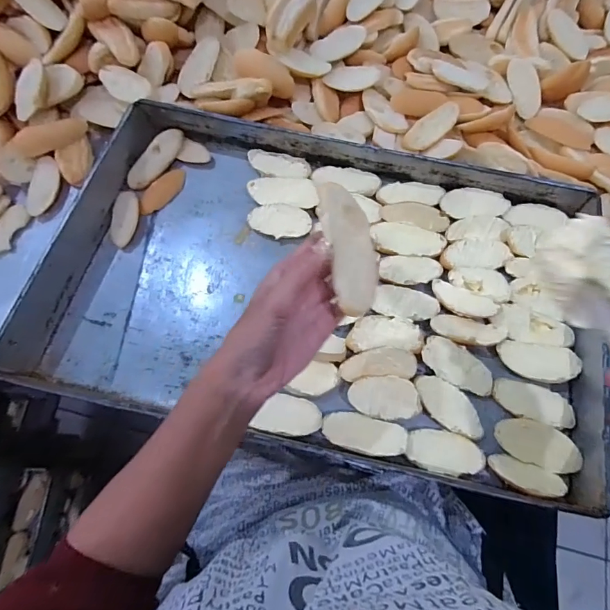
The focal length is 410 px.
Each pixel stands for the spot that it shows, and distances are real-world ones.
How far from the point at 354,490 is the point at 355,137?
422 mm

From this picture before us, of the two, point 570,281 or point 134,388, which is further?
point 134,388

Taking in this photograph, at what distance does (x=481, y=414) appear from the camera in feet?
1.46

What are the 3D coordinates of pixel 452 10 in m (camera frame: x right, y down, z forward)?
(0.236, -0.468, 0.576)

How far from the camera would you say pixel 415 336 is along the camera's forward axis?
1.513 feet

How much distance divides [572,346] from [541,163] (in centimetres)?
25.2

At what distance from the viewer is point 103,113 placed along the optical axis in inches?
23.53

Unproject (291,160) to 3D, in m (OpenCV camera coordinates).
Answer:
(-0.016, -0.201, 0.552)

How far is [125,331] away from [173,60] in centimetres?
37.0

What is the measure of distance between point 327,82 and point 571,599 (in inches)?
47.82

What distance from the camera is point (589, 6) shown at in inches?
21.46

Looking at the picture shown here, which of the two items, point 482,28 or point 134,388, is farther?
point 482,28

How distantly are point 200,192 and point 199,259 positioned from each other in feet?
0.32

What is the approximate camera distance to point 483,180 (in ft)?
1.61

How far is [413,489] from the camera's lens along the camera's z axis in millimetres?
483

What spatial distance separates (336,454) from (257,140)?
401mm

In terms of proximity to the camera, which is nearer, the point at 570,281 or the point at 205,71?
the point at 570,281

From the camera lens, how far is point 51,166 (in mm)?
583

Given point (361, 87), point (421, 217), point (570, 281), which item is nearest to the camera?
point (570, 281)

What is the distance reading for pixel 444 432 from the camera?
43.3 cm

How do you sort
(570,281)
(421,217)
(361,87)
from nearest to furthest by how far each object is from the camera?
(570,281), (421,217), (361,87)

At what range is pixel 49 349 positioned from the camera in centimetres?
53.1

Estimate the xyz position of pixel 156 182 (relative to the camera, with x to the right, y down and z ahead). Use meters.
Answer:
(-0.196, -0.170, 0.572)
